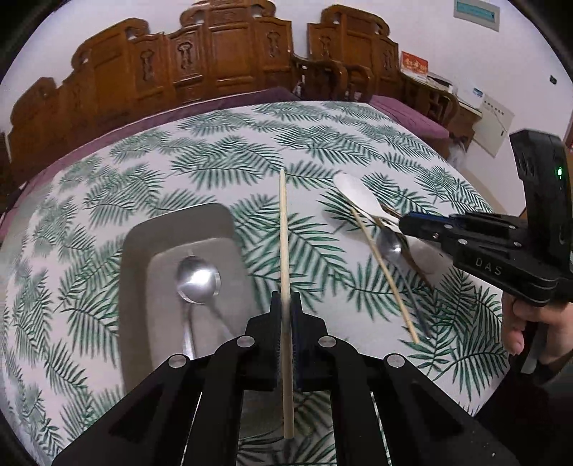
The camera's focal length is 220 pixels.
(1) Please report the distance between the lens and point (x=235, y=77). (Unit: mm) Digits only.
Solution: 923
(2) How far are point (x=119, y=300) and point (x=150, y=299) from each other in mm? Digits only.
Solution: 56
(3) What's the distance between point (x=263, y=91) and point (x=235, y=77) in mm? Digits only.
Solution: 185
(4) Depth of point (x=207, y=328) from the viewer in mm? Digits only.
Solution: 190
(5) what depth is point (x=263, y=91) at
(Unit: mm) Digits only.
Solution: 974
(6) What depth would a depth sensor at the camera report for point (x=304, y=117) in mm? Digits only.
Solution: 494
